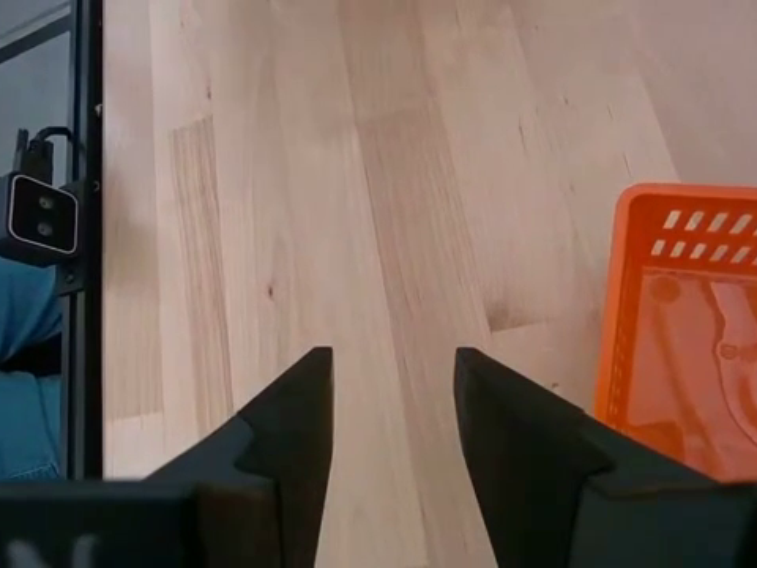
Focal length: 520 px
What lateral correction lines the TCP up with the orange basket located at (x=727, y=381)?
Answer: right: 135 millimetres
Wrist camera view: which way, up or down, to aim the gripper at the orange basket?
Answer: down
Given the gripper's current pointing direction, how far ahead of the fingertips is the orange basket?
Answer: 78 millimetres
